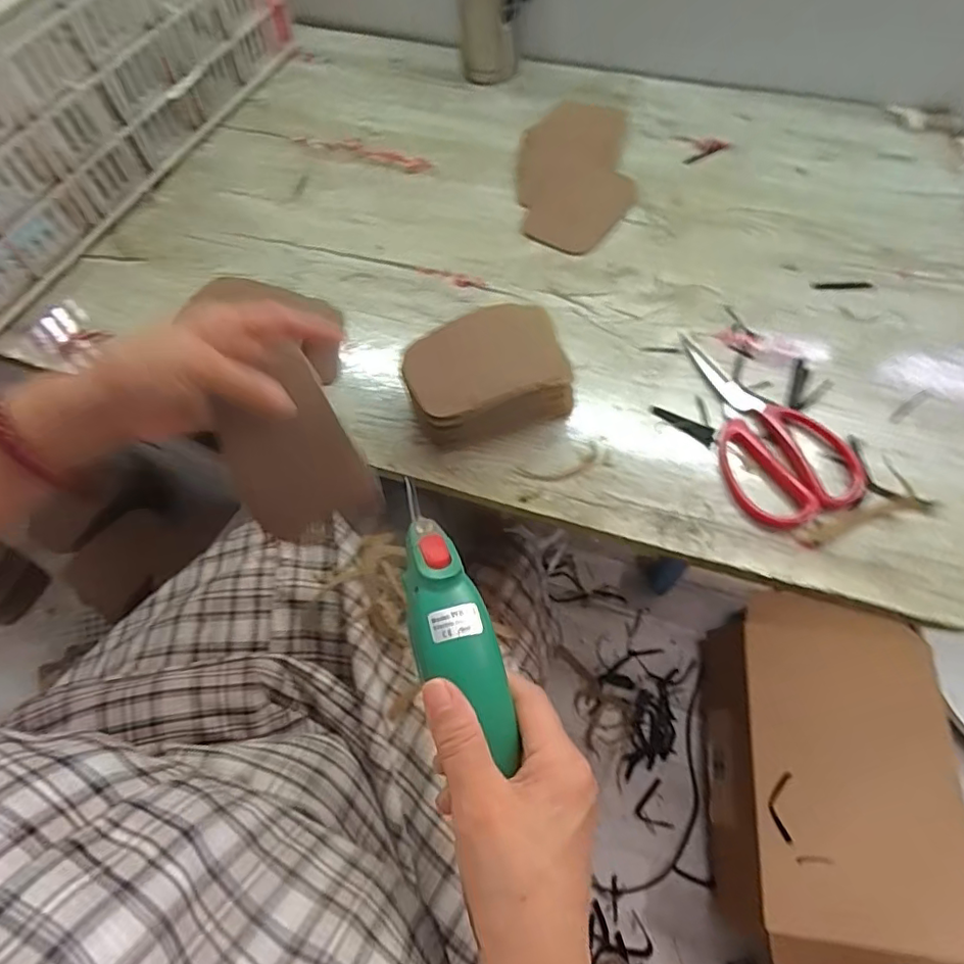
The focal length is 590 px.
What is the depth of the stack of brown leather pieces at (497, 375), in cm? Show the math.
Edges: (410, 401), (567, 357)
True size ≈ 13.1 cm
Size in pixels = √((567 - 410)² + (401 - 357)²) = 163 px
Depth = focal length × true size / size in pixels = 590 × 13.1 / 163 = 47.4 cm
